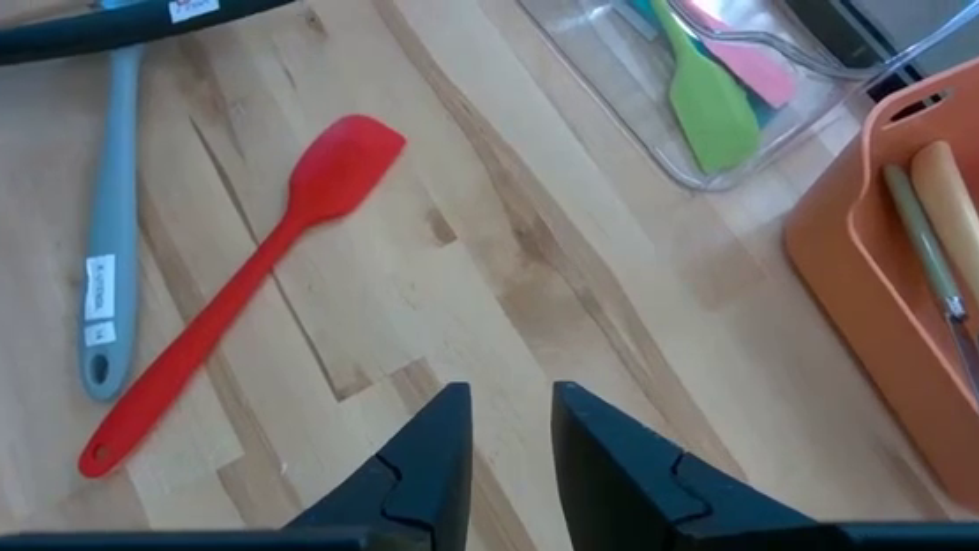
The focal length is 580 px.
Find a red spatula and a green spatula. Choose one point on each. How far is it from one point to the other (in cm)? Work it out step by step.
Red spatula: at (348, 159), depth: about 28.7 cm
Green spatula: at (708, 99), depth: about 31.4 cm
Gap across the image: about 19.6 cm
Depth gap = 31.4 - 28.7 = 2.7 cm
Distance = sqrt(gap across the image^2 + depth gap^2) = sqrt(19.6^2 + 2.7^2) = 19.8 cm
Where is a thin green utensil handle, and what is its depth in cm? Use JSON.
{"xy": [919, 230], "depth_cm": 28.7}
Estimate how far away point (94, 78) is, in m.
0.293
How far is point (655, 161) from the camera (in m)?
0.313
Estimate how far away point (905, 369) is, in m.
0.253
